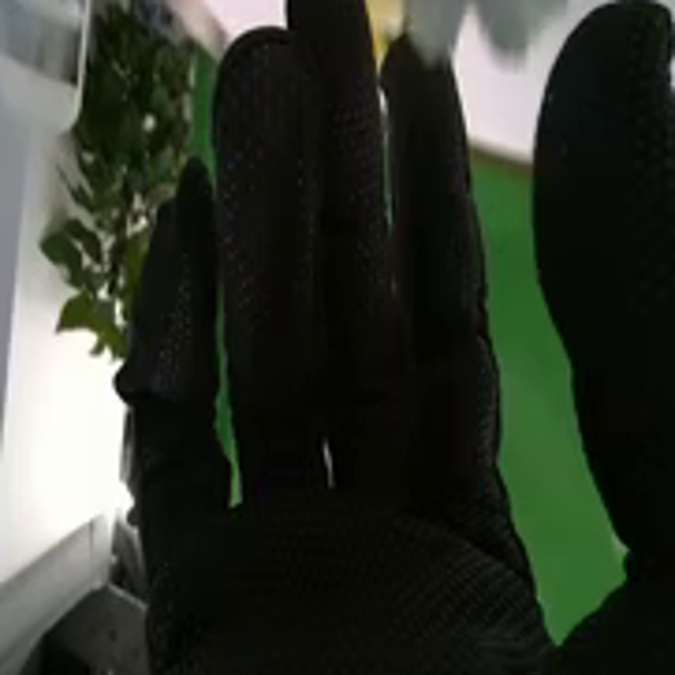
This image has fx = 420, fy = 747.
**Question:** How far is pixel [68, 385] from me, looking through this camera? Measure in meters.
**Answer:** 2.8

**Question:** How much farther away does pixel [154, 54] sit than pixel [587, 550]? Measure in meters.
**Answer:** 1.3

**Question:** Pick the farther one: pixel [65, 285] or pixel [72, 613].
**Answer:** pixel [72, 613]

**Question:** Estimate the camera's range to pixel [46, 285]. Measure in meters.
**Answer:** 2.5

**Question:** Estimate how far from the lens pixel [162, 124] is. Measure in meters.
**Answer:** 2.5

